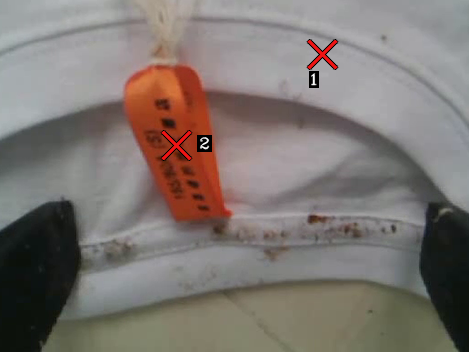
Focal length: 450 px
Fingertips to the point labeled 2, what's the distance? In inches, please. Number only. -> 1.4
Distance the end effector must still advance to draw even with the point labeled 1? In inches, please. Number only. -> 0.5
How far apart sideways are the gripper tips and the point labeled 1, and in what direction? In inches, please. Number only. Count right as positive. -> +0.7
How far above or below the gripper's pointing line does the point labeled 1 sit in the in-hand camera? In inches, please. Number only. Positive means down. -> -1.8
